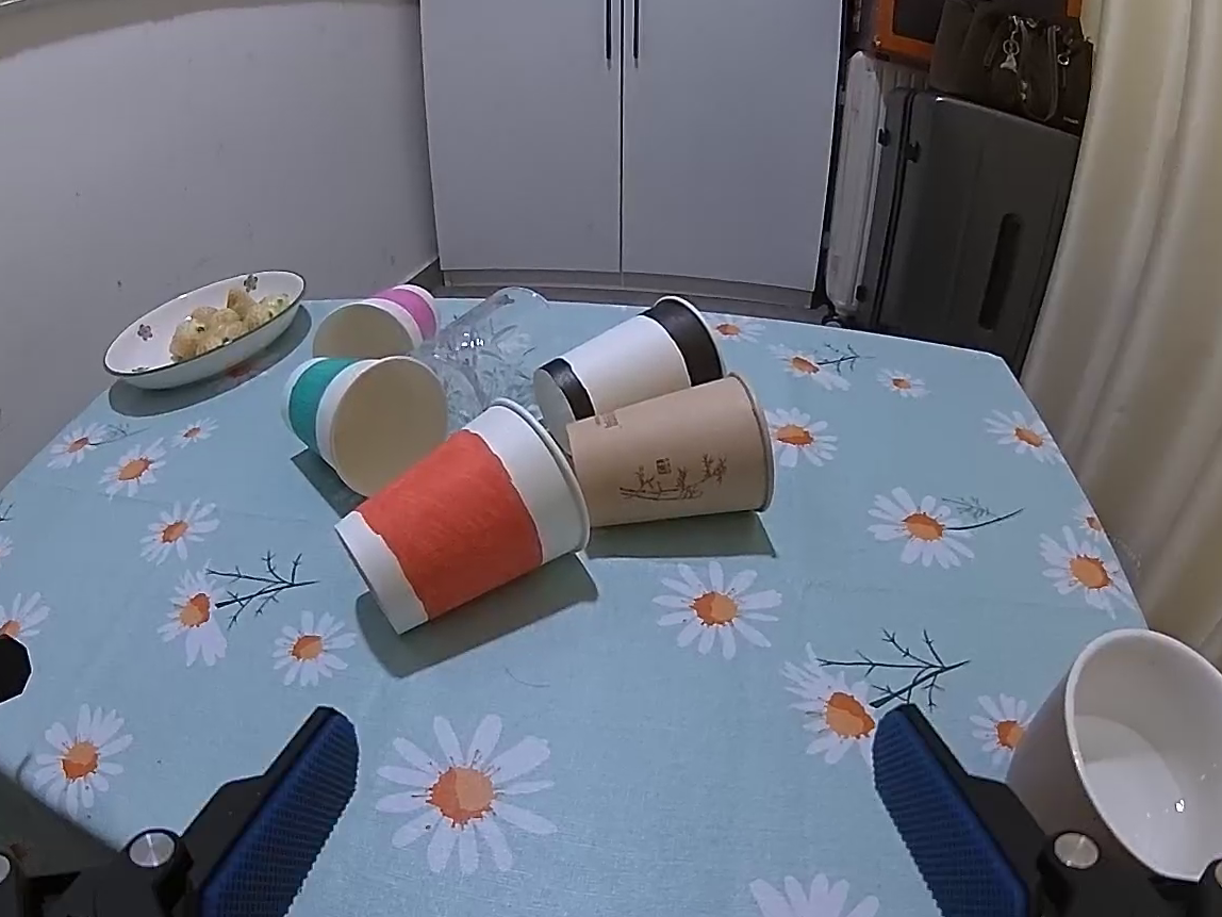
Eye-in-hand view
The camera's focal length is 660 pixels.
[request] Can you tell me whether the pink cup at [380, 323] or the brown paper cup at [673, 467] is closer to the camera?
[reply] The brown paper cup, by the look of it.
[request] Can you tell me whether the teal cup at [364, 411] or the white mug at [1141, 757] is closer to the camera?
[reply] The white mug, by the look of it.
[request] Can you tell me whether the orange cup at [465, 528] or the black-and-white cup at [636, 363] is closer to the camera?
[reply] The orange cup, by the look of it.
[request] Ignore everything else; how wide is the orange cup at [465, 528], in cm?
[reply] 6.2 cm or so.
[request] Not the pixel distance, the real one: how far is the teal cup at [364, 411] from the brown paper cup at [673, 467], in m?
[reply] Straight line: 0.156 m.
